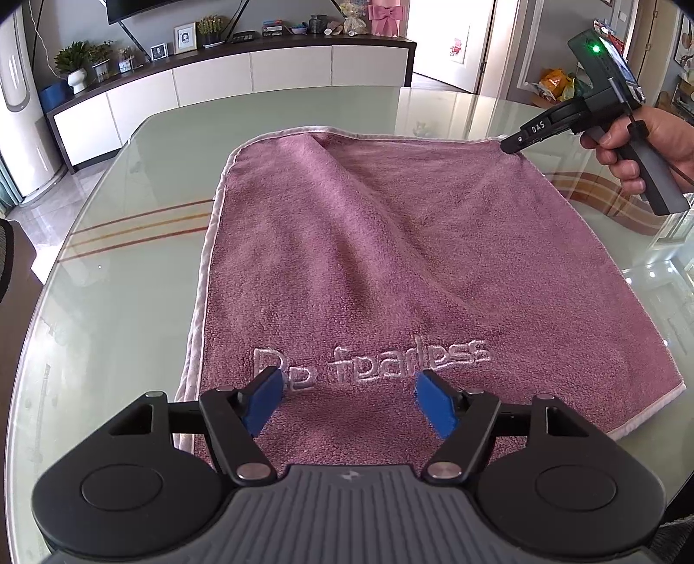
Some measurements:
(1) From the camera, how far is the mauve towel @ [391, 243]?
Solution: Estimated at 218 millimeters.
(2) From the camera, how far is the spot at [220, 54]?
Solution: Estimated at 1183 millimeters.
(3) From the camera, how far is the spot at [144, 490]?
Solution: Estimated at 46 millimeters.
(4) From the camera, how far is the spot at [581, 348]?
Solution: Estimated at 167 millimeters.
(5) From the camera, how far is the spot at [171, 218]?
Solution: Estimated at 250 millimeters.
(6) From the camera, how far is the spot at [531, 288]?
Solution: Estimated at 197 millimeters.
